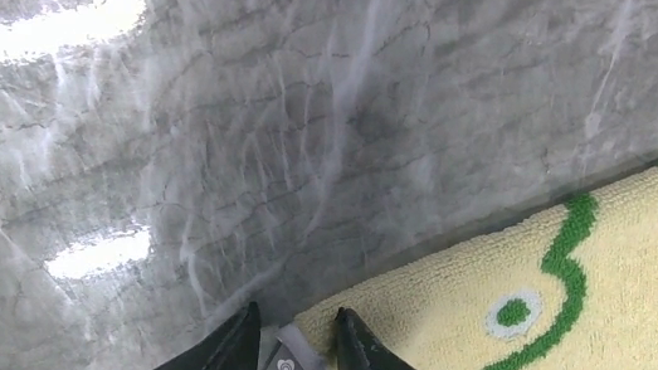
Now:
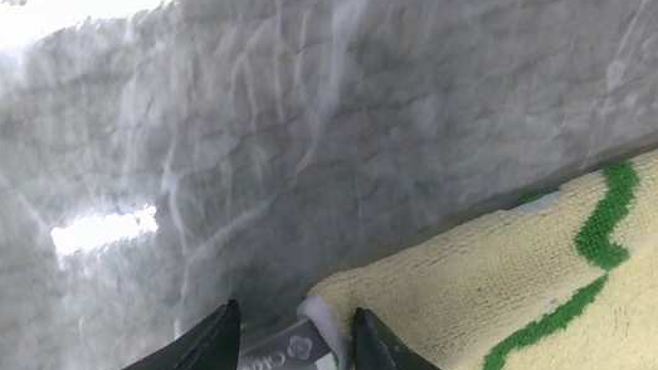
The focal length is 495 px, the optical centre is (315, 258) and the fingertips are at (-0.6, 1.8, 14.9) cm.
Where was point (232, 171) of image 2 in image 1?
[245, 238]
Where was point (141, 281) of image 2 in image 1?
[163, 343]
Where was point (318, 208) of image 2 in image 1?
[327, 264]
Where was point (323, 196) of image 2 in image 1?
[331, 254]
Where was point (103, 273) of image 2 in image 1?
[127, 339]
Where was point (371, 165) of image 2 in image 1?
[375, 222]
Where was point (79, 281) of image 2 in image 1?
[105, 348]
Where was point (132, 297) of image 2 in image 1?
[155, 359]
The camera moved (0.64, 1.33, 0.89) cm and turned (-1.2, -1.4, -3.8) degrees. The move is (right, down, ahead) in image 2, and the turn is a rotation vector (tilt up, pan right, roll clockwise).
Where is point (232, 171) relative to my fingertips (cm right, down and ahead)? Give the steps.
Match in image 1: (245, 238)
Lens distortion: small
Corrected for the turn = (245, 238) rotated by (1.2, 1.4, 3.8) degrees = (259, 224)
Shift in y = 224 − 171 = 53 px
Pixels from centre = 224 − 258 = -34 px
Depth = (focal length × move down − pixels from centre × move ahead) ÷ shift = (495 × 1.33 − (-34) × 0.89) ÷ 53 = (658.35 − (-30.26)) ÷ 53 = 688.61 ÷ 53 = 13.0 cm
Right of the camera = (x − centre x) × depth ÷ focal length = (232 − 315) × 13.0 ÷ 495 = -2.2 cm
Down from the camera = (y − centre y) × depth ÷ focal length = (171 − 258) × 13.0 ÷ 495 = -2.3 cm
From the fingertips = (right, down, depth) − fingertips = (-2.2, -2.3, 13.0) − (-0.6, 1.8, 14.9) = (-1.6, -4.1, -1.9) cm
Between the fingers? no
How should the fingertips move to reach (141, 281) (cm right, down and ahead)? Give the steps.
Match in image 1: (163, 343)
Lens distortion: small
Corrected for the turn = (163, 343) rotated by (1.2, 1.4, 3.8) degrees = (172, 322)
Shift in y = 322 − 281 = 41 px
Pixels from centre = 322 − 258 = 64 px
Depth = (focal length × move down − pixels from centre × move ahead) ÷ shift = (495 × 1.33 − 64 × 0.89) ÷ 41 = (658.35 − 56.96) ÷ 41 = 601.39 ÷ 41 = 14.7 cm
Right of the camera = (x − centre x) × depth ÷ focal length = (141 − 315) × 14.7 ÷ 495 = -5.2 cm
Down from the camera = (y − centre y) × depth ÷ focal length = (281 − 258) × 14.7 ÷ 495 = 0.7 cm
From the fingertips = (right, down, depth) − fingertips = (-5.2, 0.7, 14.7) − (-0.6, 1.8, 14.9) = (-4.6, -1.1, -0.2) cm
Between the fingers? maybe
